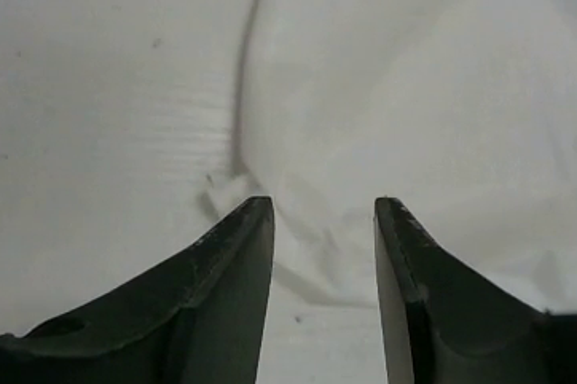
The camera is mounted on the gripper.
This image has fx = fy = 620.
1. Am I, at my fingertips, closer than 0.1 metres to the white fabric located at x=491, y=39? Write 1 for yes and 0 for no.
0
